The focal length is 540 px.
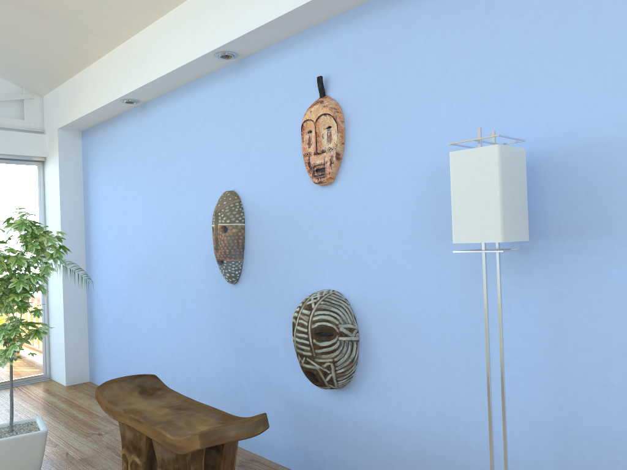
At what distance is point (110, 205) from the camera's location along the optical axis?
436 cm

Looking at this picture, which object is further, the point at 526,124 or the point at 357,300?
the point at 357,300

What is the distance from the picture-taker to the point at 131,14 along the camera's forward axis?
332 cm

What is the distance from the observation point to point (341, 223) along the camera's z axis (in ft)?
8.17

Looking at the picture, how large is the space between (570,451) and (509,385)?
271mm

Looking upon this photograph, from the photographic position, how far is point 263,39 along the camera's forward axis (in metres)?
2.75

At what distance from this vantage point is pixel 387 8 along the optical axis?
2.27 metres

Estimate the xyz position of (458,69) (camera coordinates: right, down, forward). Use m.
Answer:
(0.54, -0.62, 2.03)

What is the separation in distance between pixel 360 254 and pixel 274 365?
2.86 feet

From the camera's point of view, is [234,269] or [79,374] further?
[79,374]

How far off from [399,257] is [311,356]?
0.59 m

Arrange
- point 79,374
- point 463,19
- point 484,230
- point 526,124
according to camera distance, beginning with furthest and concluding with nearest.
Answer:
point 79,374 > point 463,19 > point 526,124 > point 484,230

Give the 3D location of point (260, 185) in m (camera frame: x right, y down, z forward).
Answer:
(-0.29, -0.27, 2.93)

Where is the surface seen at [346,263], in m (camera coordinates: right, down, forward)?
(0.15, 0.13, 2.47)

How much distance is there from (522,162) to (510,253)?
0.33 meters

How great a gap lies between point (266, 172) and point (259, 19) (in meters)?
0.75

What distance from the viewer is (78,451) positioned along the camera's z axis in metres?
3.14

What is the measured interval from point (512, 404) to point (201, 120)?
94.2 inches

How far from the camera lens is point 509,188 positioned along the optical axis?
1687 mm

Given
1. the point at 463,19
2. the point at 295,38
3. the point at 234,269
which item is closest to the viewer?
the point at 463,19

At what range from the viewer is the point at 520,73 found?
6.09 ft

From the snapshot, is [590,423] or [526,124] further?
[526,124]

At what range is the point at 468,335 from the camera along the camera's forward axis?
2.03m
